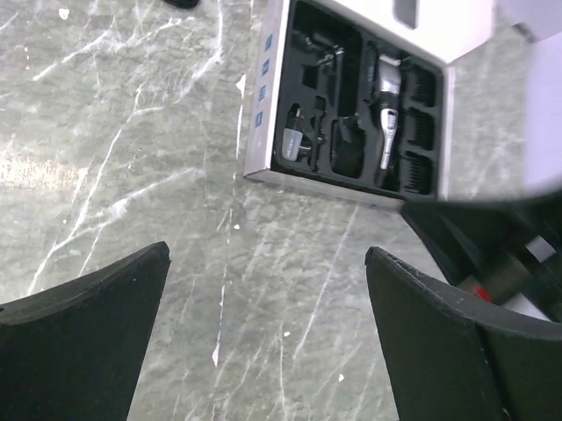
1. Is the black moulded insert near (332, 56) left or right of the gripper, and by how much?
0.068 metres to the right, roughly.
2. From the fingertips, how far forward (along the gripper axis) is the black moulded insert?
That'd be 0.351 metres.
